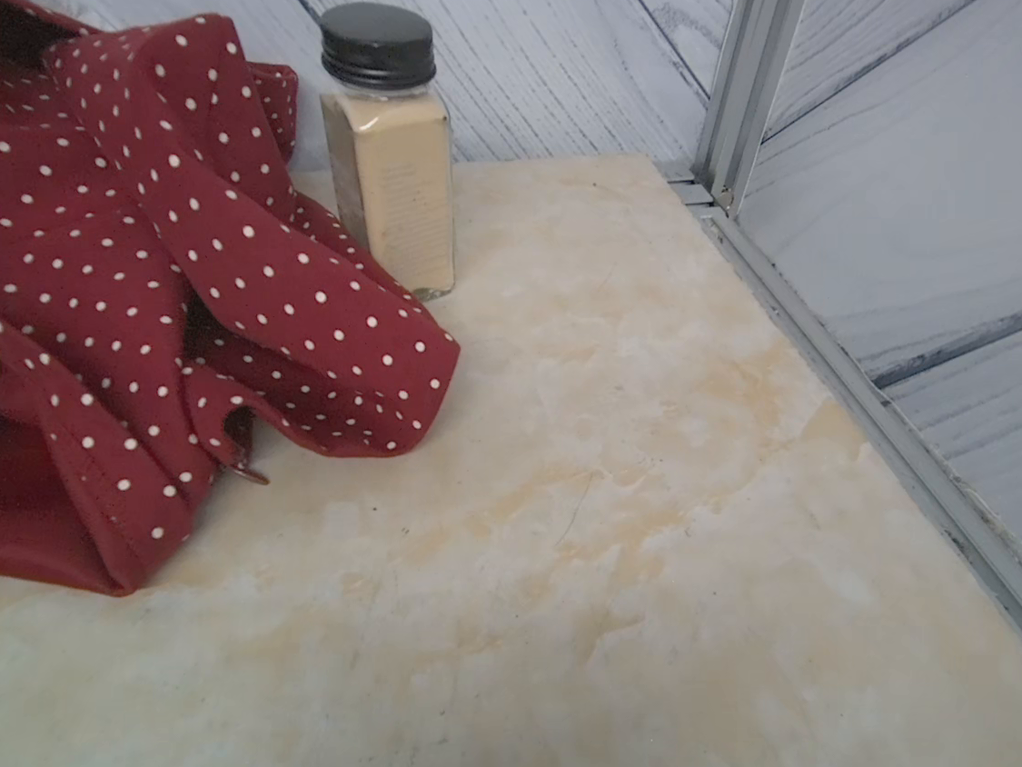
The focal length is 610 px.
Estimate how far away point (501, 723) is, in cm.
17.3
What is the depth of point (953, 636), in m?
0.203
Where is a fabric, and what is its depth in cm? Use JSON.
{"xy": [67, 174], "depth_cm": 20.3}
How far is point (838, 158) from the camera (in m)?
0.353
